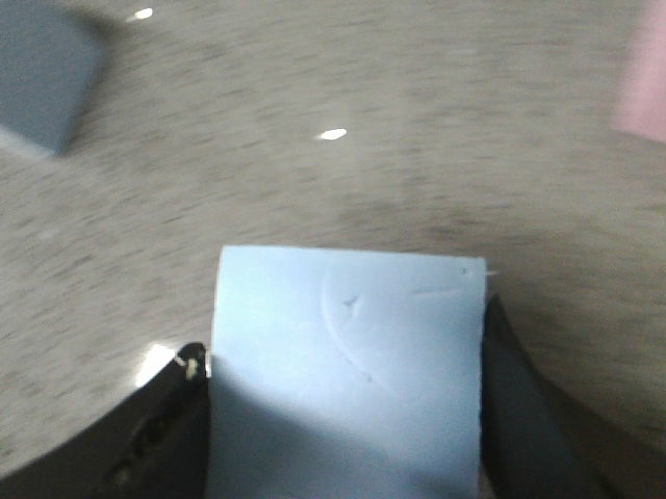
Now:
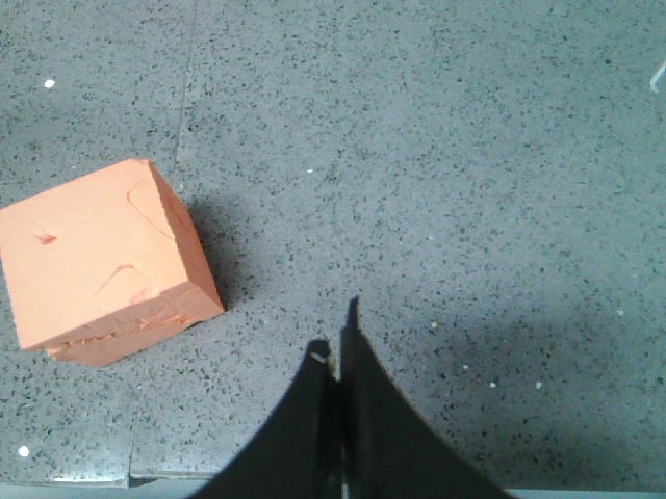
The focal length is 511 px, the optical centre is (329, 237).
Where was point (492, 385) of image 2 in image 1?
out of view
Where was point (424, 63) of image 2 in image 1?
out of view
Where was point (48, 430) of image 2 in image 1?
out of view
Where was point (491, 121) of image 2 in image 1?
out of view
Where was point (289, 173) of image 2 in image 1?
out of view
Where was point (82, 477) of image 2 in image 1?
out of view
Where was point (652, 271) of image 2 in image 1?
out of view
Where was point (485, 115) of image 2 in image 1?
out of view
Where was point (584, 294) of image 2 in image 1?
out of view
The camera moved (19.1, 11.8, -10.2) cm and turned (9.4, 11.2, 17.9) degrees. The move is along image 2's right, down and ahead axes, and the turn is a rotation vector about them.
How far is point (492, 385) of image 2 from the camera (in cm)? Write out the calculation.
Same point in image 1: out of view, so can't triangulate
Estimated depth ≈ 23.1 cm
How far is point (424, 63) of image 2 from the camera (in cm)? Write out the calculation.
Same point in image 1: out of view, so can't triangulate
Estimated depth ≈ 29.5 cm
